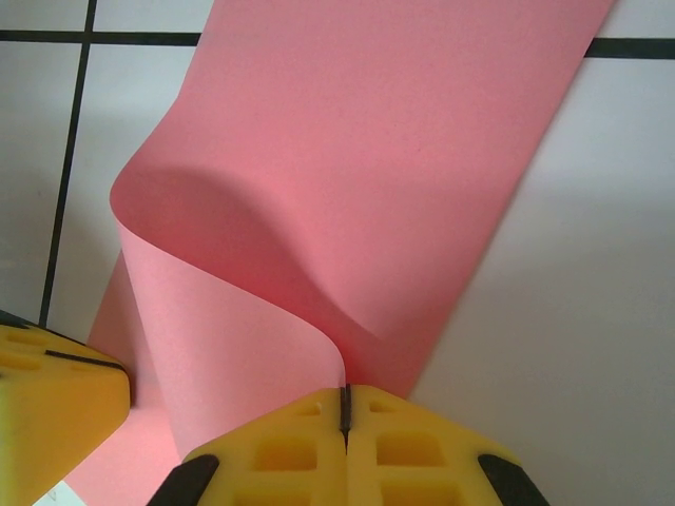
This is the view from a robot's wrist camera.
farther from camera: the surface at (127,269) or the surface at (629,61)?
The surface at (127,269).
How far off is the surface at (59,327) from whoever took this picture?
140 mm.
Report the point-to-point distance between the surface at (524,358) and the surface at (83,331).
131 mm.
Looking at this photo, is the surface at (342,43) or the surface at (83,331) farther from where the picture was taken?
The surface at (83,331).
How long would a straight line from the surface at (127,269) to the surface at (629,61) be?
138 mm.
Less than 200 mm from the camera: is that where the surface at (524,358) is? (Y/N)
Y.
Given 150 mm, is the surface at (547,194) nearer the camera than that? (Y/N)
Y.
